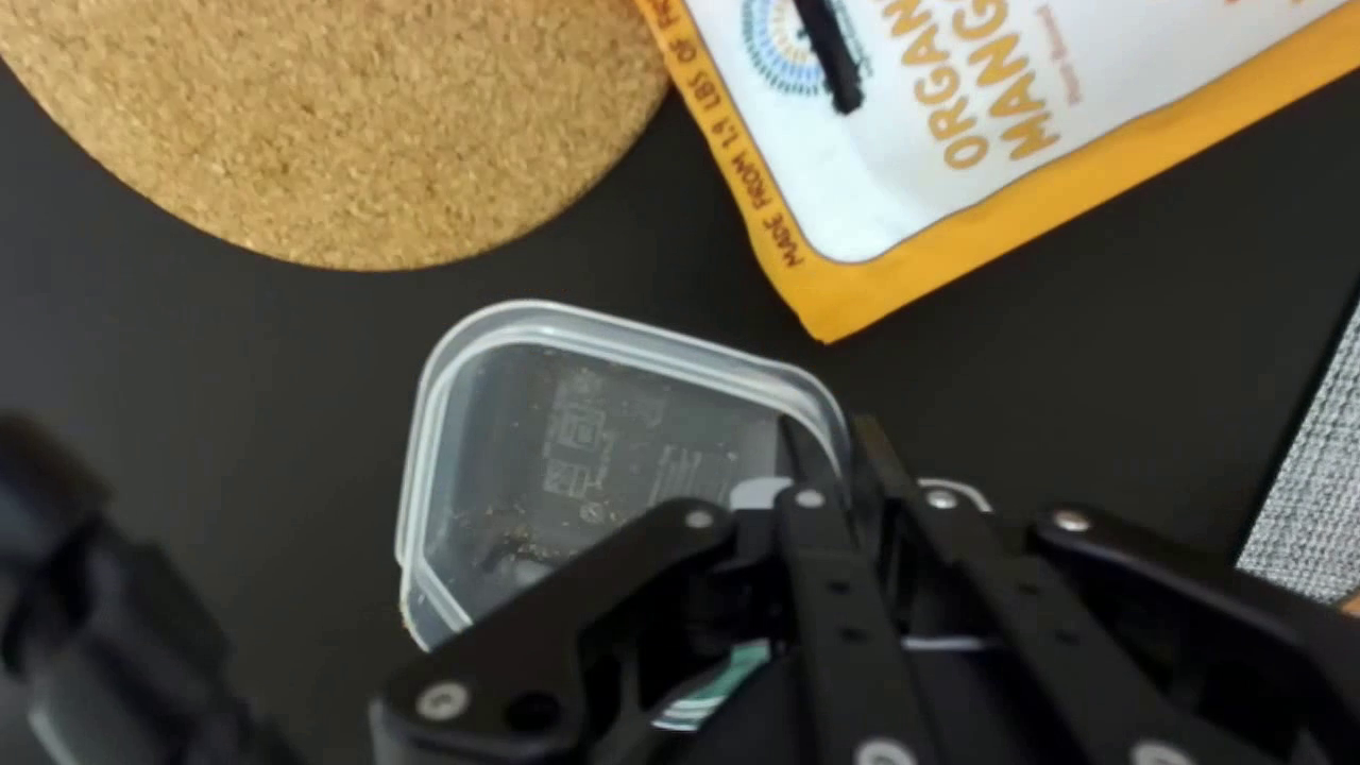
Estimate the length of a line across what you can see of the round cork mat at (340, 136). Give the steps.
Actual size ≈ 14.8 cm
Edges: (69, 136), (638, 136)
Apparent size = 638 - 69 = 569 px
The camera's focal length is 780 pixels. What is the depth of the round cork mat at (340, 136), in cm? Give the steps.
Depth = focal length × actual size / apparent size = 780 × 14.8 / 569 = 20.3 cm
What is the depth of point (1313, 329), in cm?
19.7
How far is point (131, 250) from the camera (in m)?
0.215
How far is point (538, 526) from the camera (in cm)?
20.3
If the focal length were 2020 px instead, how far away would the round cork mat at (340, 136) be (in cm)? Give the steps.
Depth = focal length × actual size / apparent size = 2020 × 14.8 / 569 = 52.5 cm
